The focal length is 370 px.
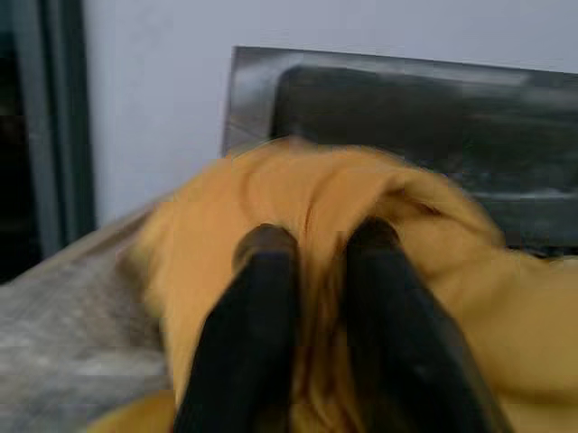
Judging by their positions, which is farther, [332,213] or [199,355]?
[332,213]

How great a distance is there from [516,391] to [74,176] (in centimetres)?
72.6

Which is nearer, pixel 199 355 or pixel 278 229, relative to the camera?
pixel 199 355

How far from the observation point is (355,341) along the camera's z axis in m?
0.071

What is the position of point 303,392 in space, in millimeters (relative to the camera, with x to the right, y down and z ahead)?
(3, 39, 80)

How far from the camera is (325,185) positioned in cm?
9.3

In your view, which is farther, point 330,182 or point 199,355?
point 330,182

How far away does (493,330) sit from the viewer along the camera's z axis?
8.2 cm

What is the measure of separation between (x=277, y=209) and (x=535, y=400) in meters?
0.071

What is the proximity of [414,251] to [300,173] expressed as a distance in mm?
37

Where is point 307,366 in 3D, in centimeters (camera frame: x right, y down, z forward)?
(0.4, 3.4, 8.0)

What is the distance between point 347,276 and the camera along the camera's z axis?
0.076 metres

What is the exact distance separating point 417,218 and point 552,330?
39 millimetres

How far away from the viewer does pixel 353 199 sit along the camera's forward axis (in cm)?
8.5

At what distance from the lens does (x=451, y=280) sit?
3.68 inches

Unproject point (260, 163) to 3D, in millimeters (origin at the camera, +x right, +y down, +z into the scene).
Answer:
(-10, -16, 122)

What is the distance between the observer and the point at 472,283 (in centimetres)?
9.1

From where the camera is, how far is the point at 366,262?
0.071 m

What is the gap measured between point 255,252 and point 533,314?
62 mm

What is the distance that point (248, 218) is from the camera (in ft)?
0.357
